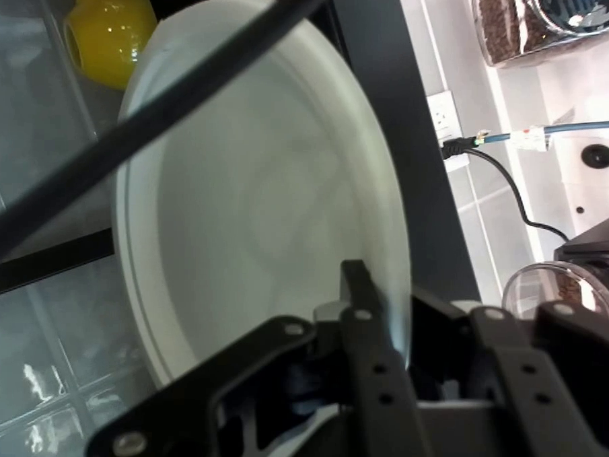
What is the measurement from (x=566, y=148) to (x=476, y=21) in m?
0.275

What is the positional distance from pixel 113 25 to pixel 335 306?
14.37 inches

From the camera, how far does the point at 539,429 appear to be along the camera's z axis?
7.9 centimetres

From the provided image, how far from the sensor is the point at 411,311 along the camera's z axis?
5.52 inches

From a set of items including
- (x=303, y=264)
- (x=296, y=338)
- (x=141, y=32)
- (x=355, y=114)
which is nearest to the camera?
(x=296, y=338)

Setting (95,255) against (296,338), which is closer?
(296,338)

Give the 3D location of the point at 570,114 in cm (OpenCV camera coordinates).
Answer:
(43.3, -18.6, 82.9)

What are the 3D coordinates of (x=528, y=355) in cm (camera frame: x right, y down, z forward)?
(4.5, 2.6, 10.2)

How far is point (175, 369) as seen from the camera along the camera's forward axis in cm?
26.0

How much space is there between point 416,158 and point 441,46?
58.1 centimetres

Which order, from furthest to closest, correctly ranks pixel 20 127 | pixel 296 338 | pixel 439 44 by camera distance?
pixel 439 44 → pixel 20 127 → pixel 296 338

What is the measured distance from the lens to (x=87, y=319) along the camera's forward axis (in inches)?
19.70

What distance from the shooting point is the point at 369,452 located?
7.4cm

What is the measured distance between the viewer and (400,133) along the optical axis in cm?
25.8

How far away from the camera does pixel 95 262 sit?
506 millimetres

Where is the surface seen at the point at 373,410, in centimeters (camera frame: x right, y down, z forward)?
(1.2, 3.1, 8.5)

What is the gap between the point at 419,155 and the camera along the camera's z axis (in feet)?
0.868

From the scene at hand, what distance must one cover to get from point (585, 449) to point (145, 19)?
43.8 cm

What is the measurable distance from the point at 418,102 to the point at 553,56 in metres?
0.630

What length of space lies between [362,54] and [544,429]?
8.08 inches

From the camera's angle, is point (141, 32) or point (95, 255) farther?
point (95, 255)

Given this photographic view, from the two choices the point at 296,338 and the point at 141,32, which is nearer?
the point at 296,338

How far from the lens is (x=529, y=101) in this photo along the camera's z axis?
2.805 ft
